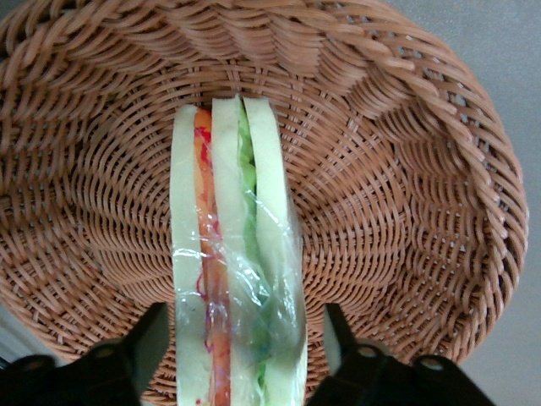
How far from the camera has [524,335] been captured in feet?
0.854

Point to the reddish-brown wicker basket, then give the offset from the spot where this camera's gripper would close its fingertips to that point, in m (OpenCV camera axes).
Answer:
[406,169], offset (0.085, -0.073, 0.016)

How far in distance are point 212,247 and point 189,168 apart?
36mm

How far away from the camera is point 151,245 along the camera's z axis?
220 millimetres

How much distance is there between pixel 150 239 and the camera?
21.7cm

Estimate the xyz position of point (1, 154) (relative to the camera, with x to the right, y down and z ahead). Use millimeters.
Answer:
(-135, -26, 162)

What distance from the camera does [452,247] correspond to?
17.4 centimetres

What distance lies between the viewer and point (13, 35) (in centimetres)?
12.3

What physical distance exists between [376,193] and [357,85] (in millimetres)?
65

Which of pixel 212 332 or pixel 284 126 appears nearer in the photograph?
pixel 212 332

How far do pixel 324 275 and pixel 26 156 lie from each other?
0.186 metres

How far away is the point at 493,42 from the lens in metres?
0.157

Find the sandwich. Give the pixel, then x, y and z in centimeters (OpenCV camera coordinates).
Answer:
(237, 254), at (-1.4, 1.9, 13.1)

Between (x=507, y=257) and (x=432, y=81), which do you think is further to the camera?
(x=507, y=257)

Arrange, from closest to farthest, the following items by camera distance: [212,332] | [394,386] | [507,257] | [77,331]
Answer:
[394,386]
[212,332]
[507,257]
[77,331]

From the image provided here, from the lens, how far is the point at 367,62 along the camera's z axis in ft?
0.397

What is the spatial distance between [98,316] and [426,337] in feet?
0.742

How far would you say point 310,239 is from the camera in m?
0.203

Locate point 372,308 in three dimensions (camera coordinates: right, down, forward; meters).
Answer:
(0.071, 0.072, 0.233)
